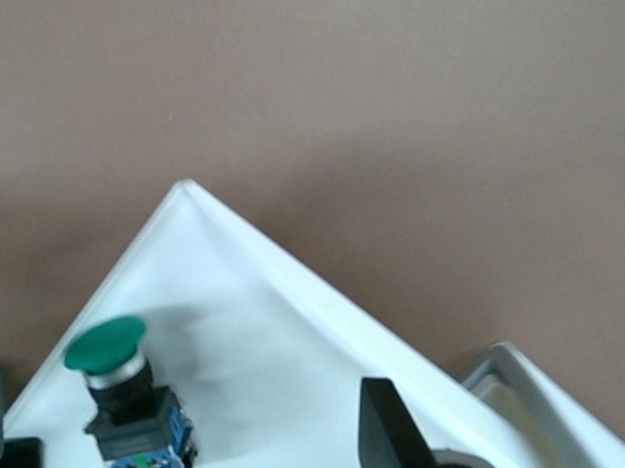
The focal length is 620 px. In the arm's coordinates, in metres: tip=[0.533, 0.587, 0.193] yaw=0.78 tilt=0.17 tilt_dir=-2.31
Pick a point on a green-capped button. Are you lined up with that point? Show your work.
Green-capped button: at (122, 386)
Where the gripper would land: (242, 267)
Gap right in the image ≈ -0.048 m
Gap up in the image ≈ -0.044 m
Image right, in the arm's axes = (cos(yaw), sin(yaw)) = (cos(0.78), sin(0.78)) = (0.711, 0.703)
Image up, in the arm's axes = (-sin(yaw), cos(yaw)) = (-0.703, 0.711)
Move = gap right × image right + gap up × image up = -0.048 × (0.711, 0.703) + (-0.044) × (-0.703, 0.711) = (-0.003, -0.065) m
New position = tip + move = (0.533, 0.587) + (-0.003, -0.065) = (0.530, 0.522) m
Distance to move = √((-0.003)² + (-0.065)²) = 0.065 m
Lined up (within 0.02 m)? 0.065 ≥ 0.02, so no
